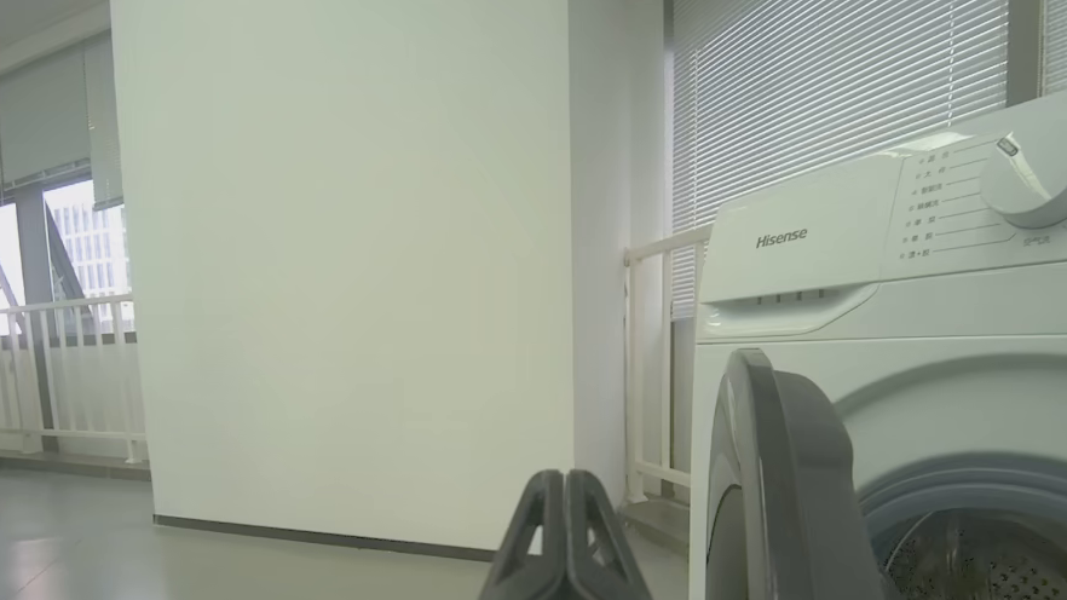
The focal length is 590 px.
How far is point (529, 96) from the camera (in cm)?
159.0
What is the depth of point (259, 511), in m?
2.026
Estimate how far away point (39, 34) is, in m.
2.545
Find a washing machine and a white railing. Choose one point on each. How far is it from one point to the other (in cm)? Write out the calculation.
Washing machine: pixel (1013, 299), depth: about 33.2 cm
White railing: pixel (647, 327), depth: about 193.4 cm
Difference in the image plane: about 16.2 cm
Depth difference = 193.4 - 33.2 = 160.2 cm
Straight-line distance = sqrt(difference in the image plane^2 + depth difference^2) = sqrt(16.2^2 + 160.2^2) = 161.0 cm
